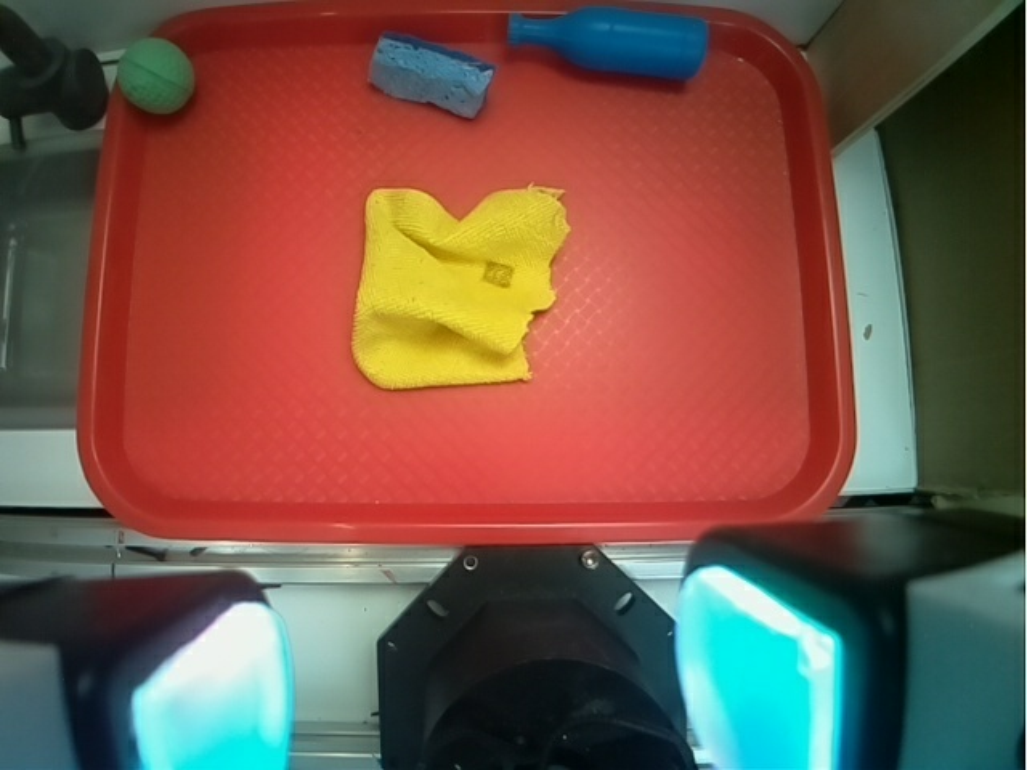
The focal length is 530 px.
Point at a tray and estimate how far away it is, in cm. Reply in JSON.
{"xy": [705, 403], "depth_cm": 29.3}
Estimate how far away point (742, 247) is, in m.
0.299
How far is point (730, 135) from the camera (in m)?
0.303
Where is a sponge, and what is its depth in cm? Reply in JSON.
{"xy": [432, 72], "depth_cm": 28.9}
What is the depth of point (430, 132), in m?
0.300
